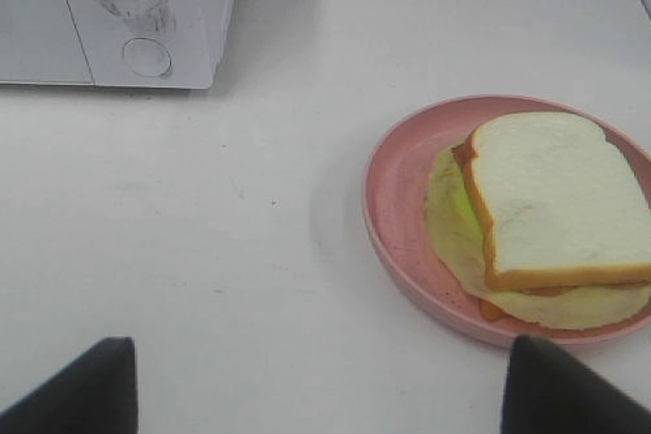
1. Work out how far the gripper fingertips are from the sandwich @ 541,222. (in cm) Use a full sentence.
The sandwich @ 541,222 lies roughly 29.9 cm from the fingertips.
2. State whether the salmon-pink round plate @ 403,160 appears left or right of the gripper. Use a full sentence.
Measured against the claw, the salmon-pink round plate @ 403,160 lies right.
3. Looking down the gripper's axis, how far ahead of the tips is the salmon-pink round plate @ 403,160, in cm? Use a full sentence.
The axial distance from the jaws to the salmon-pink round plate @ 403,160 is 35.5 cm.
